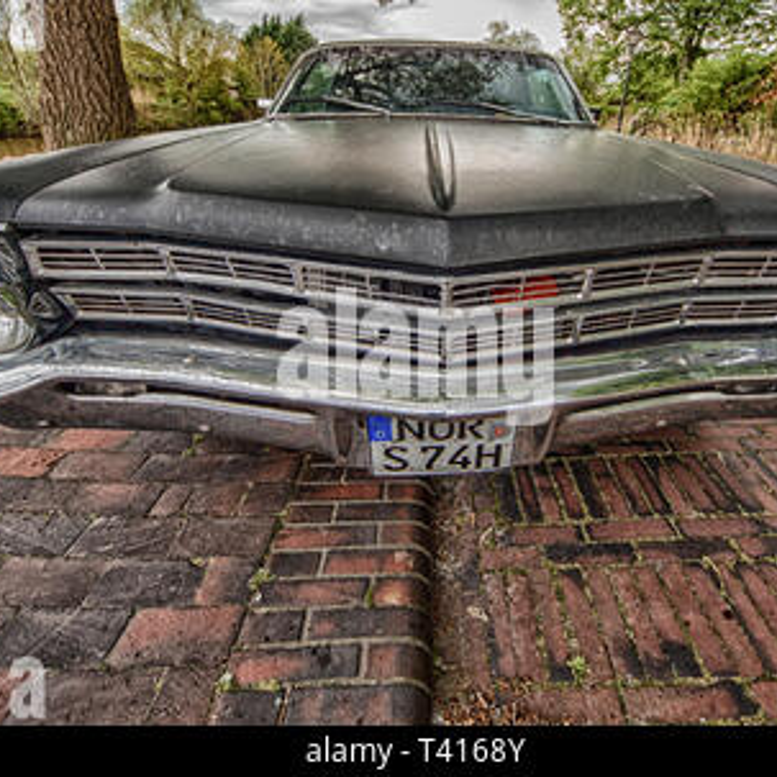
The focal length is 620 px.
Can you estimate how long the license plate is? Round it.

about 0.3 m

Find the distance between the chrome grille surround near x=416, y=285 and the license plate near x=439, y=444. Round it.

about 0.3 m

